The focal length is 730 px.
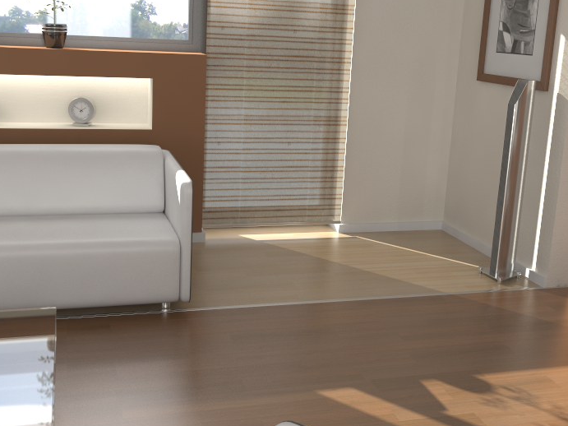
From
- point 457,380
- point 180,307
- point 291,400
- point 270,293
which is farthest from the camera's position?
point 270,293

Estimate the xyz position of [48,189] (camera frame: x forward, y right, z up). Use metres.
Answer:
(3.80, -1.23, 0.12)

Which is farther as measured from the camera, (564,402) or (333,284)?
(333,284)

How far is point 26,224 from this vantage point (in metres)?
3.62

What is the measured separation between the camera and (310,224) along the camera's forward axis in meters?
5.28

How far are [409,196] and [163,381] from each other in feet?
9.15

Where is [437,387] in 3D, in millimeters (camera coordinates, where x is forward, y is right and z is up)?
(2985, 620, -703)

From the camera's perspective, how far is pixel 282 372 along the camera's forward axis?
10.00 ft

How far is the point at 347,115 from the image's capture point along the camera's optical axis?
4906 mm

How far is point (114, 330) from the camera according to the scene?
336 cm

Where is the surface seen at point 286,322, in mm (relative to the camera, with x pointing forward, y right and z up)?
(3543, 12, -527)

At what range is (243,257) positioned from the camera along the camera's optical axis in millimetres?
4473

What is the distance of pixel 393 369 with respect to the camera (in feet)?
10.2

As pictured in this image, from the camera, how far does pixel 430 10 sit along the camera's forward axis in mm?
4901

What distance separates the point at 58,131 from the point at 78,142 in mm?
133

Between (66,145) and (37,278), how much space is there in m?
0.89

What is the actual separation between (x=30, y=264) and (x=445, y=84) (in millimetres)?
3097

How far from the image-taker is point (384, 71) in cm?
492

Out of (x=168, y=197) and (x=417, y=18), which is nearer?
(x=168, y=197)

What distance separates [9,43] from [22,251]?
1733mm

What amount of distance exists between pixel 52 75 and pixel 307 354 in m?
2.28

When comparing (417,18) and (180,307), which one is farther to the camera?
(417,18)

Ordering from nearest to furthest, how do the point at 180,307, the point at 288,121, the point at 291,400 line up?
the point at 291,400 < the point at 180,307 < the point at 288,121
